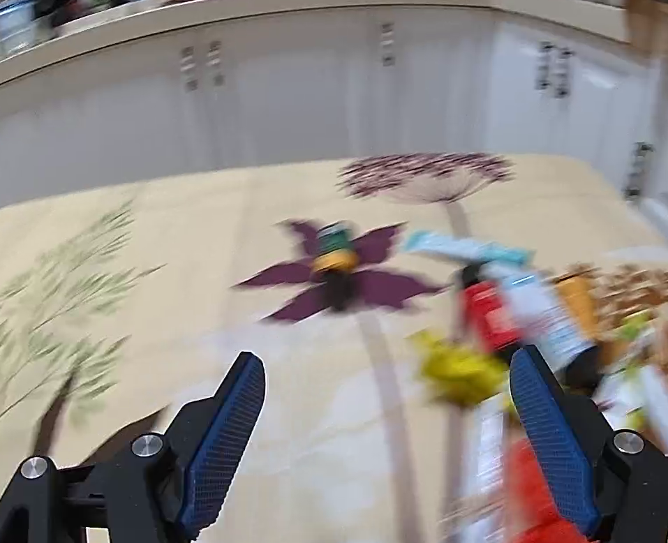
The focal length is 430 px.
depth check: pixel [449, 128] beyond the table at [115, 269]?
yes
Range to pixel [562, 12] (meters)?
around 0.668 m
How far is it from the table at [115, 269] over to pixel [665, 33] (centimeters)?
around 75.6 cm
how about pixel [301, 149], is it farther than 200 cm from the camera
no
